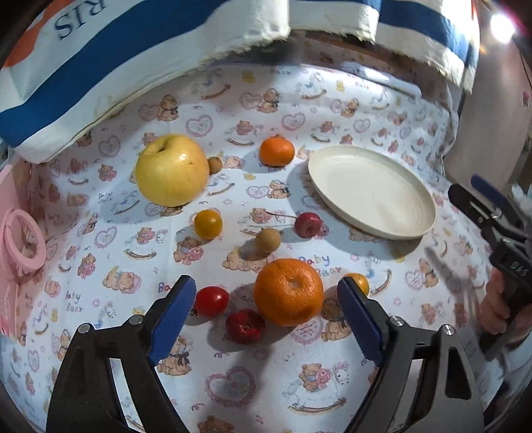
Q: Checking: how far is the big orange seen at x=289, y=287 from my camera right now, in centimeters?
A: 12.5 centimeters
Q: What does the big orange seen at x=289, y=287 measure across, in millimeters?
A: 47 millimeters
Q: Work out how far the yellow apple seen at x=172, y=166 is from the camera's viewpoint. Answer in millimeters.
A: 181 millimeters
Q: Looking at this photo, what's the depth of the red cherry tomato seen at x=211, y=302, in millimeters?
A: 138 millimeters
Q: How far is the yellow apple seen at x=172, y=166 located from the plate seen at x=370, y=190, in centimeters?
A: 25.0 centimeters
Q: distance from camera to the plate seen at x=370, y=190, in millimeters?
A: 256 millimeters
